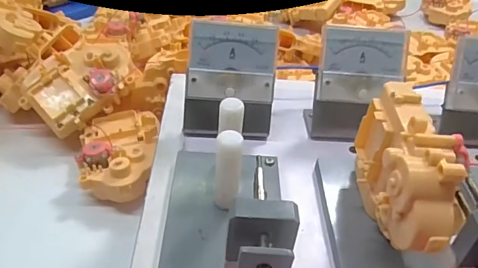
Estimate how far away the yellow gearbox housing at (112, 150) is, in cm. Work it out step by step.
Edge pixels: (117, 112), (117, 202)
Actual span ≈ 7.8 cm
Span in pixels = 202 − 112 = 90 px
Focal length ≈ 430 px
Depth = focal length × actual span / span in pixels = 430 × 7.8 / 90 = 37.3 cm
